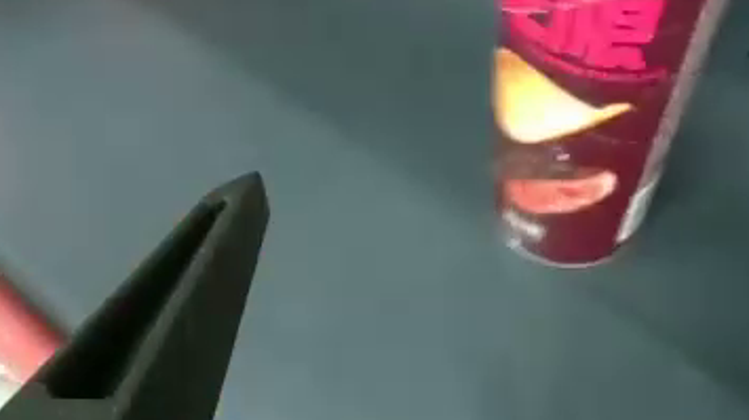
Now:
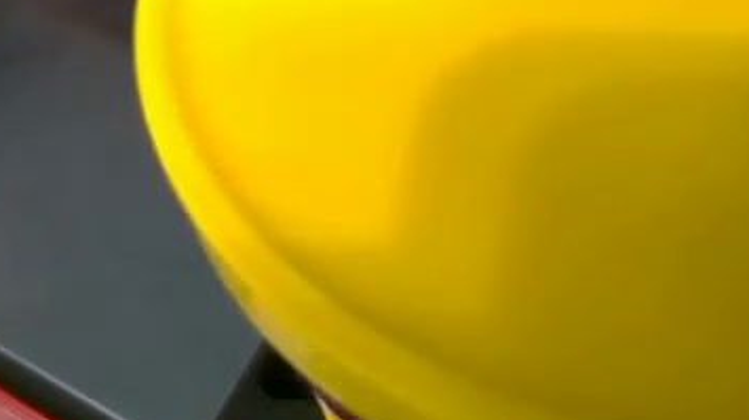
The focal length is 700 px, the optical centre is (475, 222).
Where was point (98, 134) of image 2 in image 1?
[85, 62]
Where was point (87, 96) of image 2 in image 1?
[86, 32]
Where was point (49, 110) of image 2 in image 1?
[53, 40]
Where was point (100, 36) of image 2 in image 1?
out of view
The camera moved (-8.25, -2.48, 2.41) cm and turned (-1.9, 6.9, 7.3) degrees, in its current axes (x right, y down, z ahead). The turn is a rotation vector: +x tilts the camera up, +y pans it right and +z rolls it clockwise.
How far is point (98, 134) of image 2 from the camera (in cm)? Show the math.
Match in image 1: (85, 62)
Lens distortion: small
Corrected for the turn = (85, 62) rotated by (1.9, -6.9, -7.3) degrees = (-58, 84)
Disparity in x = -58 - 98 = -156 px
Pixels from centre = -58 - 475 = -533 px
Depth = (focal length * move right - pixels from centre * move ahead) / disparity = (700 * (-8.25) - (-533) * 2.41) / (-156) = (-5775 - (-1284.53)) / (-156) = -4490.47 / (-156) = 28.8 cm
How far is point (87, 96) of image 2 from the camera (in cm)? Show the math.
Match in image 1: (86, 32)
Lens distortion: small
Corrected for the turn = (86, 32) rotated by (1.9, -6.9, -7.3) degrees = (-62, 52)
Disparity in x = -62 - 87 = -149 px
Pixels from centre = -62 - 475 = -537 px
Depth = (focal length * move right - pixels from centre * move ahead) / disparity = (700 * (-8.25) - (-537) * 2.41) / (-149) = (-5775 - (-1294.17)) / (-149) = -4480.83 / (-149) = 30.1 cm
